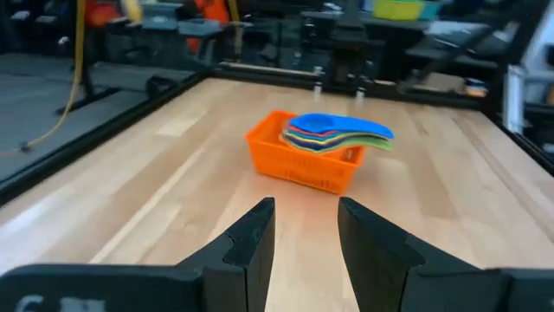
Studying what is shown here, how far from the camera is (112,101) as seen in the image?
2795mm

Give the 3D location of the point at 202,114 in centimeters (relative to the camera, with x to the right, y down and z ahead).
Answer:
(-15.4, -8.8, 56.3)

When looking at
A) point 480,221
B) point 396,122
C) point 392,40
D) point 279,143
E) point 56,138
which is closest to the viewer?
point 480,221

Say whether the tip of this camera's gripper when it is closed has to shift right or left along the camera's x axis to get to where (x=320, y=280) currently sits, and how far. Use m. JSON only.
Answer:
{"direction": "right", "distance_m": 0.028}

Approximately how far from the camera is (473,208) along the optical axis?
1.195ft

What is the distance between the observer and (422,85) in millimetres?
809

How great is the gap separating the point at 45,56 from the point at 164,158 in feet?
16.371

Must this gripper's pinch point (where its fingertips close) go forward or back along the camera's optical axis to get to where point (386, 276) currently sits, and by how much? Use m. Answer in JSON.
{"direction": "back", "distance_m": 0.042}

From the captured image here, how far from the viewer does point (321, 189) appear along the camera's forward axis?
0.378 m

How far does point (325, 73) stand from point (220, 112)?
32.9cm

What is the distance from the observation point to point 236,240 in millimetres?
70

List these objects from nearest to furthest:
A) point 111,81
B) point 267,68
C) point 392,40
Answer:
point 267,68, point 392,40, point 111,81

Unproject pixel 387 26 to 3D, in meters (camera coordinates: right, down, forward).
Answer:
(0.372, -0.457, 0.960)

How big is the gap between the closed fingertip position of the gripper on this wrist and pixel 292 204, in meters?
0.243

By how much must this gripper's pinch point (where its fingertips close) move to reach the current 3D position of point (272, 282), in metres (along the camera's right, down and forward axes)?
(-0.017, 0.094, 0.146)

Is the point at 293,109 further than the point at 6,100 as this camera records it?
No

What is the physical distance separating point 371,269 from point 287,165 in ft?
0.967

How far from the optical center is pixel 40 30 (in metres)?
2.054

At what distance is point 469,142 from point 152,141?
57.9 cm

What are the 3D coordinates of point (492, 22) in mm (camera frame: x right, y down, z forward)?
(450, -290, 587)

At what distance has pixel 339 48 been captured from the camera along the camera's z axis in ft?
2.208

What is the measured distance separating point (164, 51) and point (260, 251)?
4.020 m

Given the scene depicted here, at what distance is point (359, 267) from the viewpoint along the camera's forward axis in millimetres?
84

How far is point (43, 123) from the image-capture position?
2.303m

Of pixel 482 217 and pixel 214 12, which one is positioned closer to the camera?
pixel 482 217

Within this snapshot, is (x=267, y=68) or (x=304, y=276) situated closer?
(x=304, y=276)

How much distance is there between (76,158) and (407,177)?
0.482m
